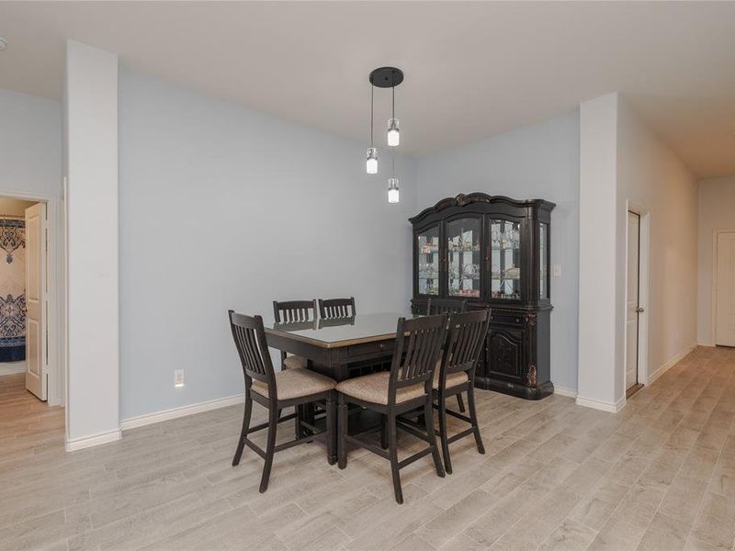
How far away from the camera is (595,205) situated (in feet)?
12.0

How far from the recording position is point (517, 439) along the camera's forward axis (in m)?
2.93

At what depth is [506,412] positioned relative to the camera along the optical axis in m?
3.48

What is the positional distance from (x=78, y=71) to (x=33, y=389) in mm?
3113

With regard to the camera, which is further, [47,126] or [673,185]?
[673,185]

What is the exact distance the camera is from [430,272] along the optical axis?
492 cm

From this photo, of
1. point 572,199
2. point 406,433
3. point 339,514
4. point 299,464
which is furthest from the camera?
point 572,199

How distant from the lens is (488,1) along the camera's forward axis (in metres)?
2.33

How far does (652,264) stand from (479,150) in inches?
92.3

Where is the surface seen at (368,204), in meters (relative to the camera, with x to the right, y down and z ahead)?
(0.01, -0.88, 4.86)

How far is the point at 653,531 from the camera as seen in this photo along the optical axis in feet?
6.34

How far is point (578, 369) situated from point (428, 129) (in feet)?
9.48

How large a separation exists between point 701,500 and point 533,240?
233 centimetres

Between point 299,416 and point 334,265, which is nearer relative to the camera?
point 299,416

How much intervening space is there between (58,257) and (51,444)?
1764mm

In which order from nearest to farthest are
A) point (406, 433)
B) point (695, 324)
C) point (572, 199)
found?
point (406, 433) < point (572, 199) < point (695, 324)

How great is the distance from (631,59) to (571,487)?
301 cm

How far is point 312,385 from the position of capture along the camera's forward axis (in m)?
2.45

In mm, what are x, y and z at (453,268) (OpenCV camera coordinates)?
(995, -81, 4617)

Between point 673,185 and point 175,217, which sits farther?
point 673,185

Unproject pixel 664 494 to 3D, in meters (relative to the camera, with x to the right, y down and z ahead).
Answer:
(1.65, 1.22, 2.25)

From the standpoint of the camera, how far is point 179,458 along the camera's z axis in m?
2.55

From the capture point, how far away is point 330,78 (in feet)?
10.5
